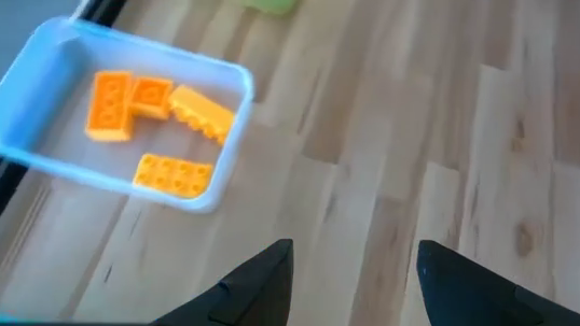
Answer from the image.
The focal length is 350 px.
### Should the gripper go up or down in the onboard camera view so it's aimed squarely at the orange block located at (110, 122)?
up

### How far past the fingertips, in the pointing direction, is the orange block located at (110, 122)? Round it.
22 cm

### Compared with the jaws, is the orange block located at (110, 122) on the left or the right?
left

